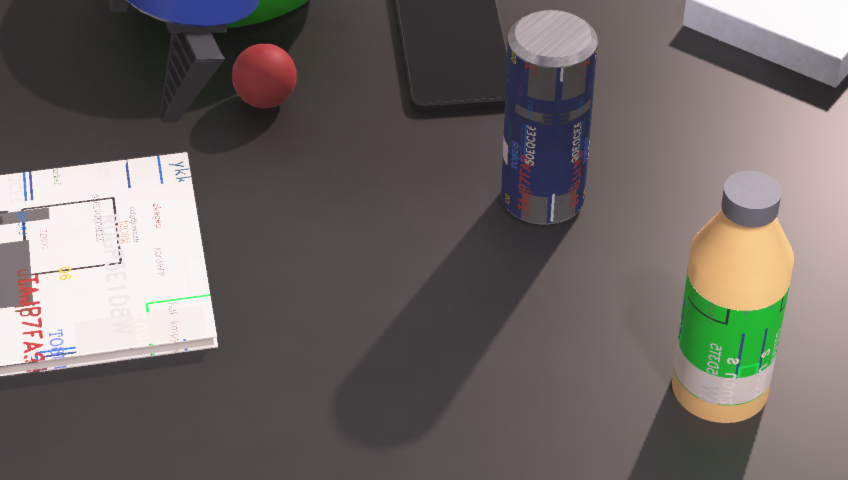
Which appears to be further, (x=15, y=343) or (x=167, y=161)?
(x=167, y=161)

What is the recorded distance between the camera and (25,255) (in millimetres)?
1179

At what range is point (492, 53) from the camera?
1325 millimetres

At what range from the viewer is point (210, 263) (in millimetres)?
1188

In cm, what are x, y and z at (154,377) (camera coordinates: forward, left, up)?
(112.0, 15.6, -8.0)

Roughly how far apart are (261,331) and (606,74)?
0.33 m

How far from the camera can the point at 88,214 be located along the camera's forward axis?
1.21 metres

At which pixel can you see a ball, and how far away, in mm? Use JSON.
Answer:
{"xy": [264, 75], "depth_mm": 1264}

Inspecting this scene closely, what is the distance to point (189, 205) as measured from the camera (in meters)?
1.21

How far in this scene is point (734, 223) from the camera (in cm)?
101.4

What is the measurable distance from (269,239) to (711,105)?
0.32 metres

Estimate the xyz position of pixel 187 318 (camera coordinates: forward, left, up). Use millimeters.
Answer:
(1141, 140, -46)

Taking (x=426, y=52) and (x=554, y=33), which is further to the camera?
(x=426, y=52)

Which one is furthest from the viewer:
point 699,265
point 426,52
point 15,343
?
point 426,52

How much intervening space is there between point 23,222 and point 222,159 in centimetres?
13.7

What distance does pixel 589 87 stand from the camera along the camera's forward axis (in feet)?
3.77

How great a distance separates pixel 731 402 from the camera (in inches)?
42.70

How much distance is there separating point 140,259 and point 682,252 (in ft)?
1.09
